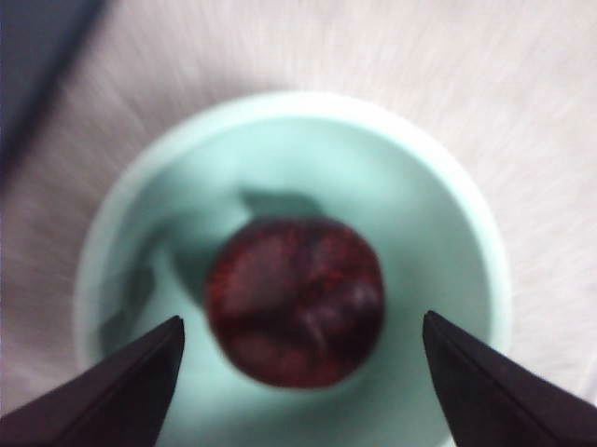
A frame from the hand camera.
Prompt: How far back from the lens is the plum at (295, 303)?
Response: approx. 11.6 cm

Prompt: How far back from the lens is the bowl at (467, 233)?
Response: approx. 13.1 cm

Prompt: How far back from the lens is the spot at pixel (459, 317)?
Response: approx. 14.2 cm

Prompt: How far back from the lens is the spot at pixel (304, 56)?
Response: approx. 17.3 cm

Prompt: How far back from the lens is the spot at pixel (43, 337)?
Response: approx. 16.4 cm

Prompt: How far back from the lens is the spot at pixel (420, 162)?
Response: approx. 12.8 cm

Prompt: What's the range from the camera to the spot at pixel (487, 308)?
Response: approx. 13.3 cm

